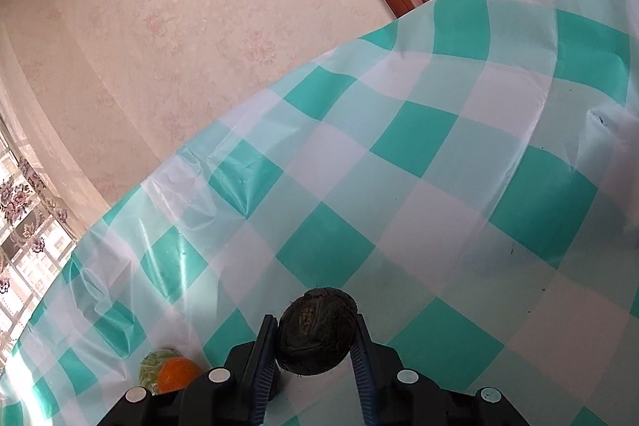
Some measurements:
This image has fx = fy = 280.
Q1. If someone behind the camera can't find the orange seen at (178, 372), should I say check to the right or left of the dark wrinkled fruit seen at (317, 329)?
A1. Left

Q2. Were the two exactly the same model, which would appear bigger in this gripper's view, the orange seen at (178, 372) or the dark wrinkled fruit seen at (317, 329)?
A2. The dark wrinkled fruit

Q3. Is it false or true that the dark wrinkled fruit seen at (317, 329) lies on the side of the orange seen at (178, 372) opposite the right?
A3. False

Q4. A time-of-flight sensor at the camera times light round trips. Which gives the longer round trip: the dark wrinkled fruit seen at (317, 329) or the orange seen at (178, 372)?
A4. The orange

